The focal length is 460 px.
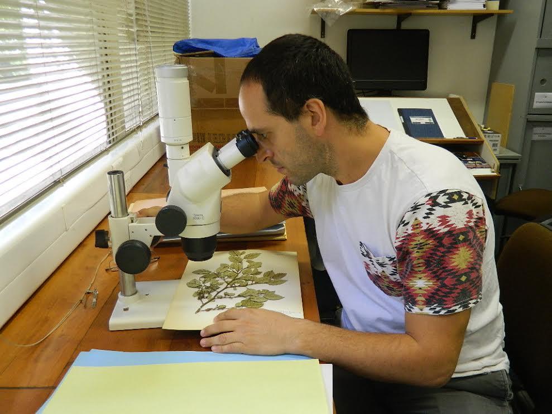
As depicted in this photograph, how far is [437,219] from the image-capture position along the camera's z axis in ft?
2.71

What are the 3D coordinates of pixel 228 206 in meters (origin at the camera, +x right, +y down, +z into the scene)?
(-0.13, 0.00, 1.28)

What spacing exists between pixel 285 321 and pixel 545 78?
103 inches

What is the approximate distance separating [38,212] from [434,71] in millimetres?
2688

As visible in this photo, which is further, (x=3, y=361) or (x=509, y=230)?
(x=509, y=230)

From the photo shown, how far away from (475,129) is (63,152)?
2252mm

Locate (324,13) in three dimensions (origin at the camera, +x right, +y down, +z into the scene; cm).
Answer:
(29, -116, 279)

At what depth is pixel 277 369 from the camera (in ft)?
2.52

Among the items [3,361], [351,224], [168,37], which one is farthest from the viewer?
[168,37]

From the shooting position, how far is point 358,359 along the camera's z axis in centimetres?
84

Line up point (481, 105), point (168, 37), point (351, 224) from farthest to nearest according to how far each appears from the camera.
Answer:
point (481, 105)
point (168, 37)
point (351, 224)

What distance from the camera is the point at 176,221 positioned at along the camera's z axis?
88cm

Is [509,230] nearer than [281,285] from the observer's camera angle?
No

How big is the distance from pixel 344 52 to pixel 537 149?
135 cm

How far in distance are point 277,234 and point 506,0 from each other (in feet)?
8.35

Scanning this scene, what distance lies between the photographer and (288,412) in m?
0.67

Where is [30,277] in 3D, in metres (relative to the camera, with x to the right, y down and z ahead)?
(-0.54, 0.16, 1.03)

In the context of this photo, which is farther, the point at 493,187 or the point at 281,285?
the point at 493,187

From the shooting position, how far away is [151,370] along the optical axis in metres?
0.77

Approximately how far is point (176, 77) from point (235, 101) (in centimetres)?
107

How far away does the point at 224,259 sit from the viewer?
1.18 meters

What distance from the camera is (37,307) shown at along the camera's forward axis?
996mm

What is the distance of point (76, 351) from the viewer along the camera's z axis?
85 centimetres
